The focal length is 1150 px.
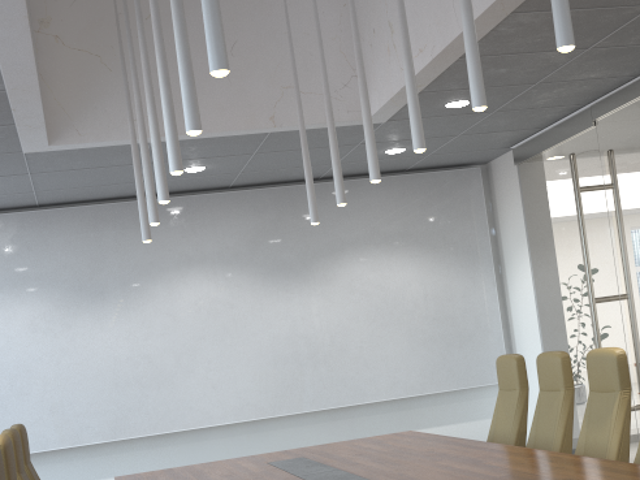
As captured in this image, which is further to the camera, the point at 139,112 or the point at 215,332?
the point at 215,332

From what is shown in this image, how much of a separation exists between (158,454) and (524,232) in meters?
4.60

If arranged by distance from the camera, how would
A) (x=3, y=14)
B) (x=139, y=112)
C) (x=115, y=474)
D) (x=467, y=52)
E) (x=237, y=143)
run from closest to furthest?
(x=467, y=52) → (x=3, y=14) → (x=139, y=112) → (x=237, y=143) → (x=115, y=474)

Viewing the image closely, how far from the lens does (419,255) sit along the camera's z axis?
1289cm

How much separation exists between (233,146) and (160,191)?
332 cm

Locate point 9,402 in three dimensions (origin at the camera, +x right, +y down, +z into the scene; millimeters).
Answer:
(-3152, 1661, 11843)

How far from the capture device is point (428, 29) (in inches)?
316

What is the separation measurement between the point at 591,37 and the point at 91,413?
6636mm

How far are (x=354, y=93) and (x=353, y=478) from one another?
4.36 metres

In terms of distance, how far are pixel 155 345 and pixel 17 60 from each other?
5793 millimetres

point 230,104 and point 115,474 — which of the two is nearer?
point 230,104

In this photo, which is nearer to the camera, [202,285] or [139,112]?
[139,112]

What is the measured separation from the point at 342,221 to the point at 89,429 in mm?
3504

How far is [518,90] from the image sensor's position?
946 centimetres

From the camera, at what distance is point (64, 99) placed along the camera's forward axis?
9342mm

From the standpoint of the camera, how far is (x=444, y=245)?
42.5 feet

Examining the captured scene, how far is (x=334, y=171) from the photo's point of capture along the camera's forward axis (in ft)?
27.3

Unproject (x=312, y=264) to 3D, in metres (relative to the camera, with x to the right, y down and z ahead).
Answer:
(-0.07, 0.27, 12.64)

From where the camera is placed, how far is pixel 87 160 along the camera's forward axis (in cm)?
1013

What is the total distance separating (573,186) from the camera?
11.0 meters

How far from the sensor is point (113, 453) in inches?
480

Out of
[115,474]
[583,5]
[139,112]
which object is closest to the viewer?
[583,5]

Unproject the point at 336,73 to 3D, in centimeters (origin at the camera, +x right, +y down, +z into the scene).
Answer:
(14, -138, 981)
